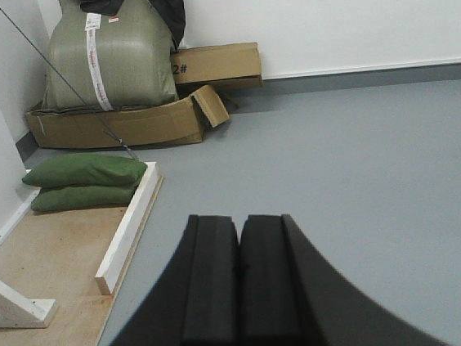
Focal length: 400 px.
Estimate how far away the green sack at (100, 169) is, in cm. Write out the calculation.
Real size ≈ 45.7 cm
Opposite edges: (30, 171), (146, 168)
Apparent size = √((146 − 30)² + (171 − 168)²) = 116 px
Depth = focal length × real size / apparent size = 400 × 45.7 / 116 = 157.6 cm
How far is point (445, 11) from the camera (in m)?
2.208
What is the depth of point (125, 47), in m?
1.897
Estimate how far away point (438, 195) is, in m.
1.505
